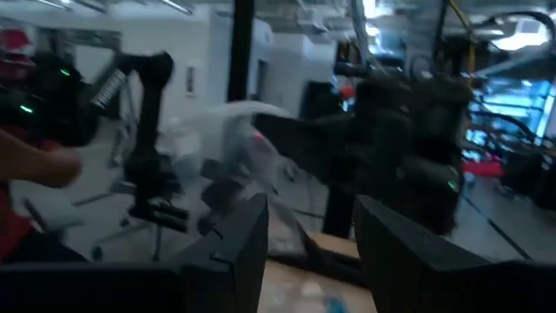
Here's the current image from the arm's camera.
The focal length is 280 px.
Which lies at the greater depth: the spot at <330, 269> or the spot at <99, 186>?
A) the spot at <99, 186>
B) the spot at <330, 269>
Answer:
A
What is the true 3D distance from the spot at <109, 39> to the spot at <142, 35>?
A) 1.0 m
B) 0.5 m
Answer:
B
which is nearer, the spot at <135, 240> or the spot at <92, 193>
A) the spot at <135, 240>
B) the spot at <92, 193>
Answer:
A
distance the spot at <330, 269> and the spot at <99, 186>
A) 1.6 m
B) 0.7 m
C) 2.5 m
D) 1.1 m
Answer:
C
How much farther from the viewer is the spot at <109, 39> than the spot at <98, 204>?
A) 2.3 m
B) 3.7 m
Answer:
A
